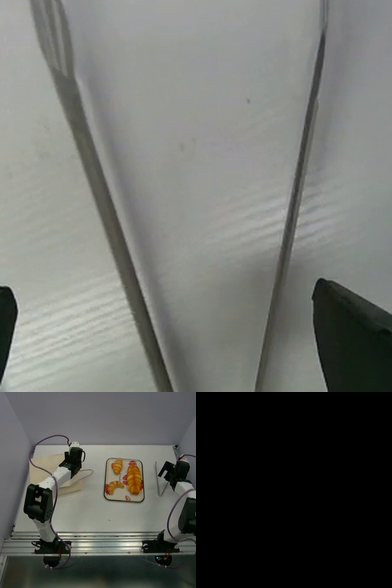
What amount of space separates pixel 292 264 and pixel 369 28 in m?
0.120

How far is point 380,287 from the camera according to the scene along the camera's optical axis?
0.783 feet

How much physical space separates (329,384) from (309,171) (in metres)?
0.134

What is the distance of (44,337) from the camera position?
0.256 meters

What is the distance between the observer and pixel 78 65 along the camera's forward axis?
27.4cm

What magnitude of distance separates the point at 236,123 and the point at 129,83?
59mm

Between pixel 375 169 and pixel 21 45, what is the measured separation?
0.193 metres

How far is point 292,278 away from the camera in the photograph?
24.4 cm

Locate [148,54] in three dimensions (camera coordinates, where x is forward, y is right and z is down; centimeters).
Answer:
(27.0, -2.5, -7.2)

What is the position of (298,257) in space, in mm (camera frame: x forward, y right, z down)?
(246, 48, 29)

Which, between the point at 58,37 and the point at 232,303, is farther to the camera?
the point at 58,37

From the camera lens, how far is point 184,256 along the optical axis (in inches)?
9.93

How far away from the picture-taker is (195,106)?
10.34 inches

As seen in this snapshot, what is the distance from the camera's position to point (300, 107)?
25.6 cm

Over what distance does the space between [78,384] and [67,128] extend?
13.0 centimetres

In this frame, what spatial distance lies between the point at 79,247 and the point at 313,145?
0.126m

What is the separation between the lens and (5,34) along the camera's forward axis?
0.282m

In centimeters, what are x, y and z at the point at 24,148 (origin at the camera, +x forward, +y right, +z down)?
(27.1, -9.0, -2.5)

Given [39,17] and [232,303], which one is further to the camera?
[39,17]

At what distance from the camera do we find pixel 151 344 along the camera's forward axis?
0.248 meters
